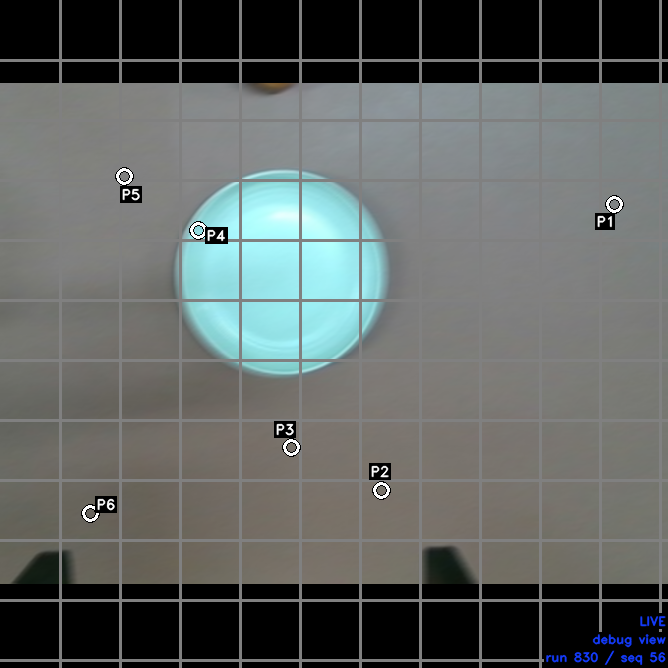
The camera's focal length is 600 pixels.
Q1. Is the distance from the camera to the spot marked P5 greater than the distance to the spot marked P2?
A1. nope

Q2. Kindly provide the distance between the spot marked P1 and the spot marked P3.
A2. around 40.6 cm

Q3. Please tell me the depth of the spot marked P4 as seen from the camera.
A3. around 56.0 cm

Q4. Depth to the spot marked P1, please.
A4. around 60.3 cm

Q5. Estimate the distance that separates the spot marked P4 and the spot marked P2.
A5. around 33.7 cm

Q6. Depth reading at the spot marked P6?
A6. around 63.4 cm

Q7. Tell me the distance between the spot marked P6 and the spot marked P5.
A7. around 36.3 cm

